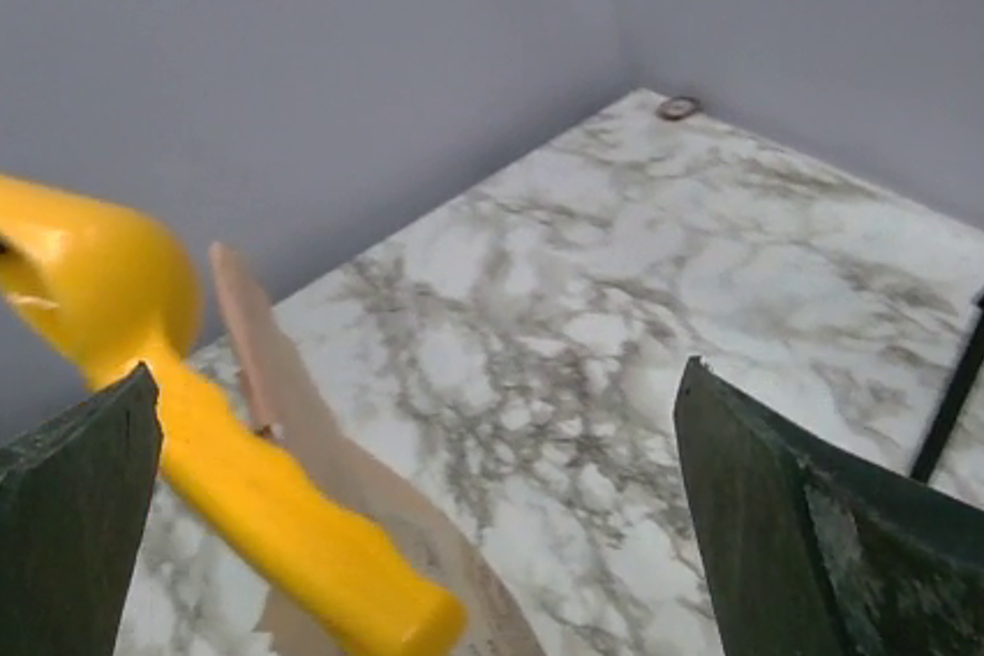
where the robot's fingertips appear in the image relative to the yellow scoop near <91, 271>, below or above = below
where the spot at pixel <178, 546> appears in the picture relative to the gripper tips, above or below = below
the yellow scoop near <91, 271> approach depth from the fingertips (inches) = 3.0
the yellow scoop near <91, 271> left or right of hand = left
